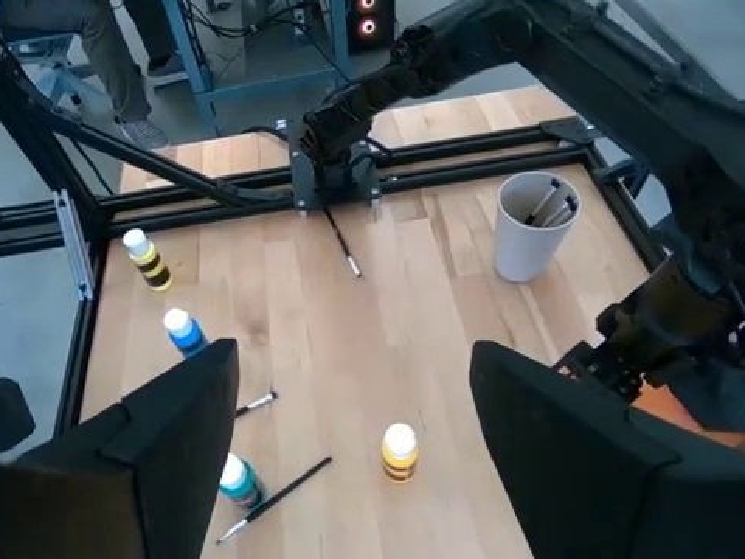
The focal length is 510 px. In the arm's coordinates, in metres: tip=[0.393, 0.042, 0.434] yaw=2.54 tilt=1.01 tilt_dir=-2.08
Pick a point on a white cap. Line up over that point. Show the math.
White cap: at (399, 435)
Spot straight below the gripper: below the picture
Offset right in the picture ≈ 0.016 m
Offset up in the picture ≈ 0.103 m
Picture right, in the arm's axes = (cos(yaw), sin(yaw)) = (cos(2.54), sin(2.54)) = (-0.824, 0.566)
Picture up, in the arm's axes = (-sin(yaw), cos(yaw)) = (-0.566, -0.824)
Move = offset right * picture right + offset up * picture up = 0.016 * (-0.824, 0.566) + 0.103 * (-0.566, -0.824) = (-0.071, -0.076) m
New position = tip + move = (0.393, 0.042) + (-0.071, -0.076) = (0.322, -0.034) m
Length of the move = sqrt((-0.071)^2 + (-0.076)^2) = 0.104 m
Already lined up (within 0.02 m)? 0.104 >= 0.02, so no
